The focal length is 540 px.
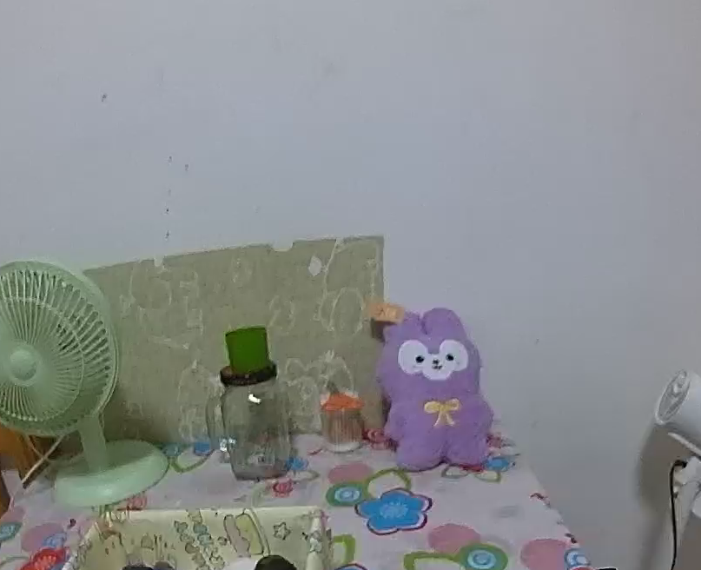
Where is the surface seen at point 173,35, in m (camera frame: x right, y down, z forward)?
(-0.250, -0.377, 0.691)

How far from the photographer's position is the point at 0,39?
66.9cm

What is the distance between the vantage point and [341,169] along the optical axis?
2.398 feet

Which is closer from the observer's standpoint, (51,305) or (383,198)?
(51,305)

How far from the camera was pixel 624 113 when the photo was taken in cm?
72.2

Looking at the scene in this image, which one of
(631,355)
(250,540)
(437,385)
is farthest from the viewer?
(631,355)

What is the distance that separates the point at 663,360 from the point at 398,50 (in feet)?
2.080

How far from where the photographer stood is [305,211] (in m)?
0.737

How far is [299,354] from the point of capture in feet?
2.506

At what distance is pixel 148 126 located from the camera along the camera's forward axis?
2.334 feet

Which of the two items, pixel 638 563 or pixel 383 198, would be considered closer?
pixel 383 198

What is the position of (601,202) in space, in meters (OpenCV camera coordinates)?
(0.369, -0.141, 0.742)

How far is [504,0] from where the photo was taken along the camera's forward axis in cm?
69.3

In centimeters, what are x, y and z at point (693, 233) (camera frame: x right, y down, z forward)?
(55.0, -11.9, 75.0)

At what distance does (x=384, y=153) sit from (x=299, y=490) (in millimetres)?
458

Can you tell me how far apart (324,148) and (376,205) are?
0.108 meters

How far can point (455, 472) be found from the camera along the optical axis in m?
0.616

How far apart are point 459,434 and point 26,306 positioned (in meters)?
0.531

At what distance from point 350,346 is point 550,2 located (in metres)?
0.610

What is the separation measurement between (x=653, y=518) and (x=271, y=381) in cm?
75.6

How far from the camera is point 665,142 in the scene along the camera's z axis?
729 millimetres

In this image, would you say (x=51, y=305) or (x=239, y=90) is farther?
(x=239, y=90)

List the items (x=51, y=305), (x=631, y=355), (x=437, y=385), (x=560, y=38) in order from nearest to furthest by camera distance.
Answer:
(x=51, y=305) → (x=437, y=385) → (x=560, y=38) → (x=631, y=355)
